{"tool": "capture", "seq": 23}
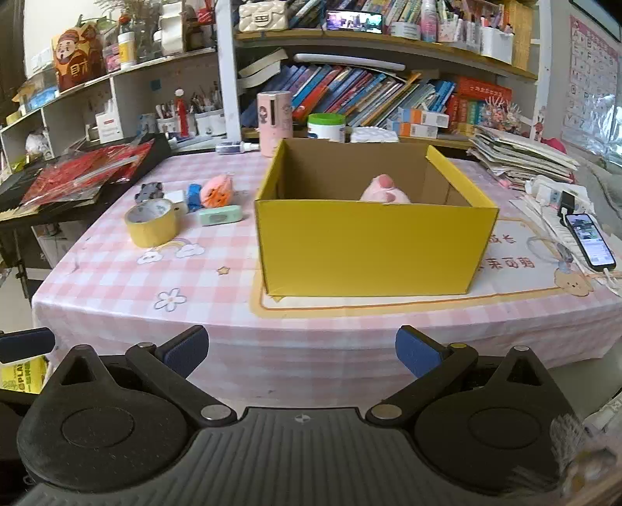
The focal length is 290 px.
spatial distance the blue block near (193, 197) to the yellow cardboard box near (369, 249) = 13 inches
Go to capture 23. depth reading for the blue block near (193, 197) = 19 inches
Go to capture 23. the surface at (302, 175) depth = 18 inches
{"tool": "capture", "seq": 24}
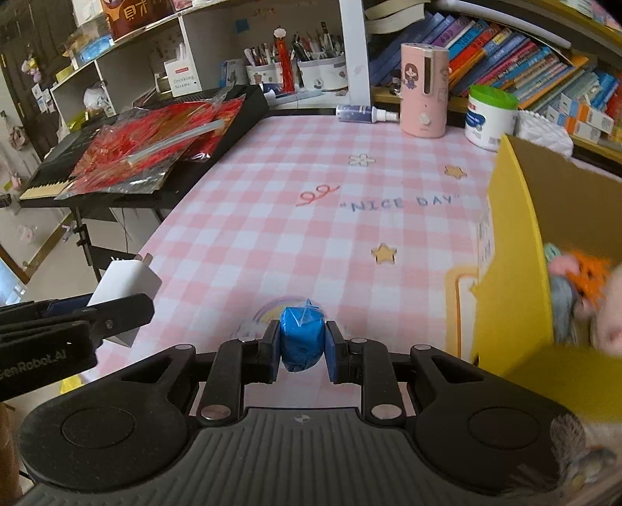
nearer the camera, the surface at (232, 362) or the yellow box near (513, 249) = the surface at (232, 362)
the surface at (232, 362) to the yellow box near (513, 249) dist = 7 inches
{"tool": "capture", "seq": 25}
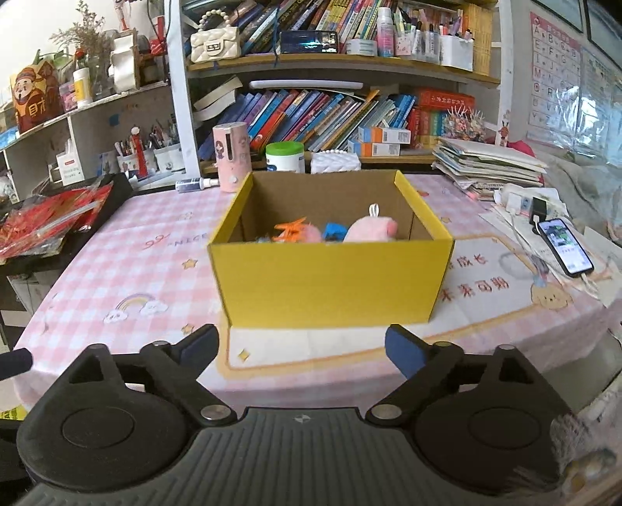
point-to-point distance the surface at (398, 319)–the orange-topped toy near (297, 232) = 6 inches
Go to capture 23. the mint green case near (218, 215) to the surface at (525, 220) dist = 24 inches
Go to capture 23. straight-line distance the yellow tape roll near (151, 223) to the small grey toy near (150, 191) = 5 inches
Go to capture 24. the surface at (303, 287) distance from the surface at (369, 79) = 17 inches
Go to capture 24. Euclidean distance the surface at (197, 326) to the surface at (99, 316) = 6 inches
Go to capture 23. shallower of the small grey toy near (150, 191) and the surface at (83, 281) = the surface at (83, 281)
